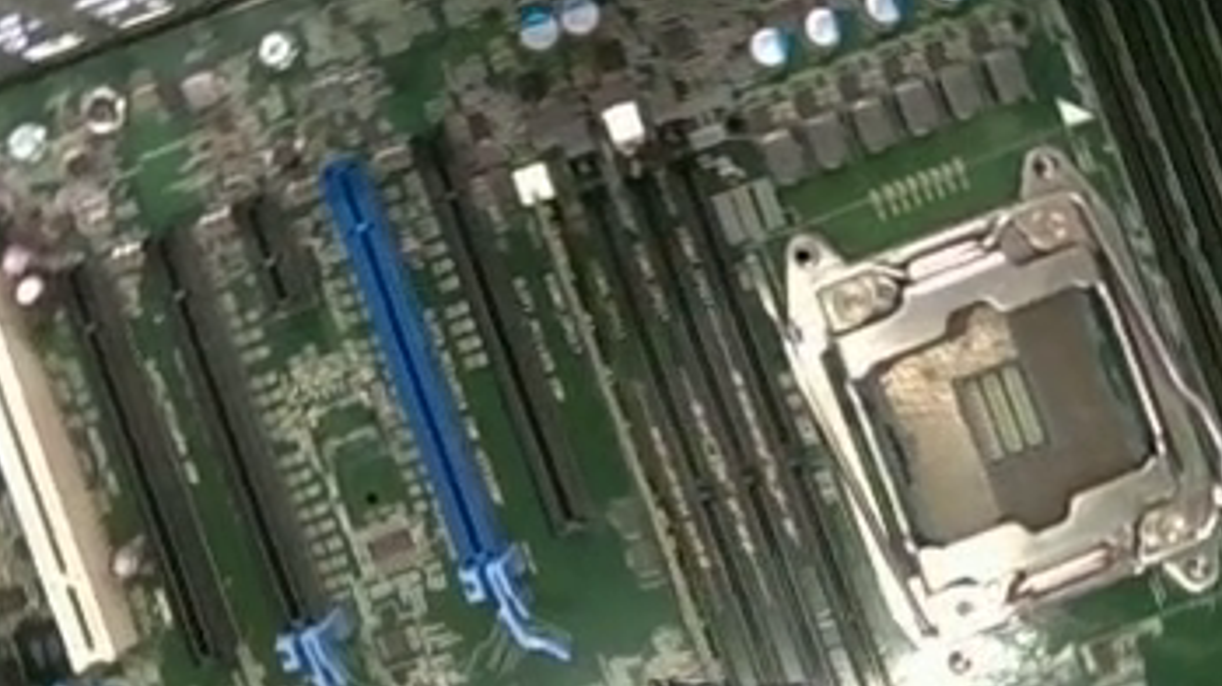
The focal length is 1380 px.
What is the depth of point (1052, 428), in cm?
30.0
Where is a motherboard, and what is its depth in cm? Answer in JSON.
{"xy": [814, 274], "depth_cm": 30.2}
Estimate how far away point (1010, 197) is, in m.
0.305
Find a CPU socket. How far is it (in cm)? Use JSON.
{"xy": [1013, 421], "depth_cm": 30.2}
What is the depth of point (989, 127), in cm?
30.5
